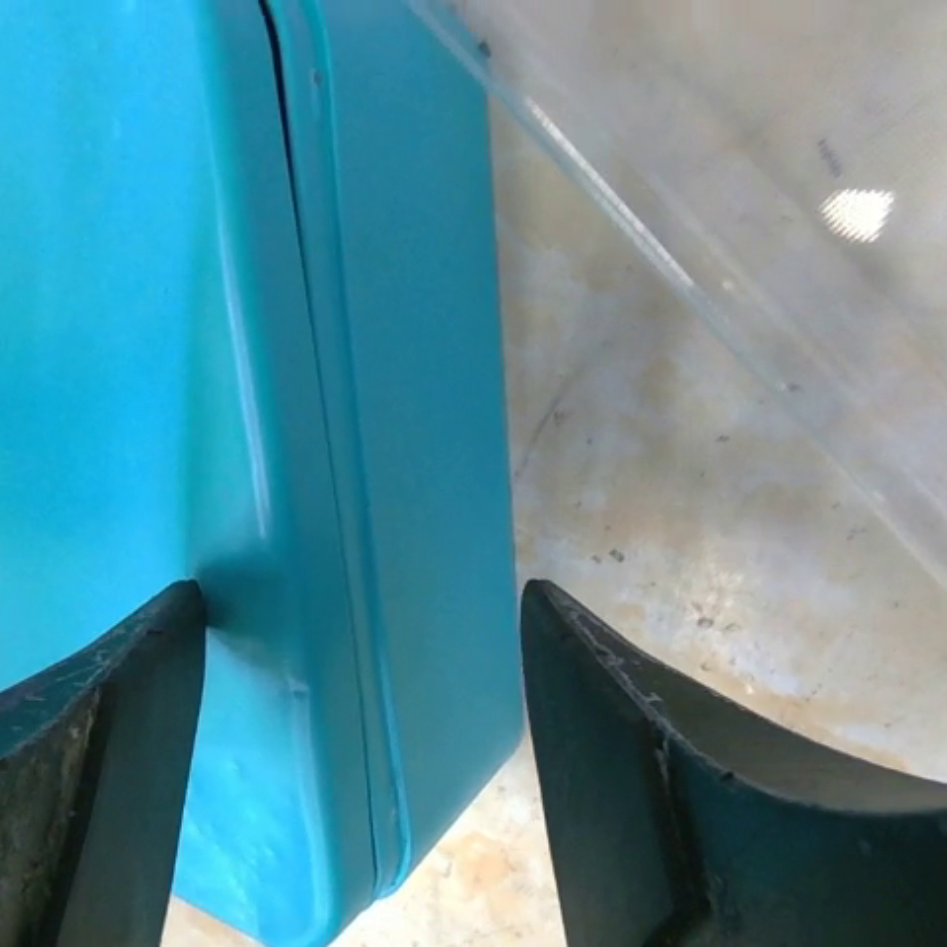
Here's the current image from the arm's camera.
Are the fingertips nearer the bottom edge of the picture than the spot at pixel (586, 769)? No.
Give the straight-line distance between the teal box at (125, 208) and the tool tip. 8 cm.
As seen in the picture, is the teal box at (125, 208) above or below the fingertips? Above.
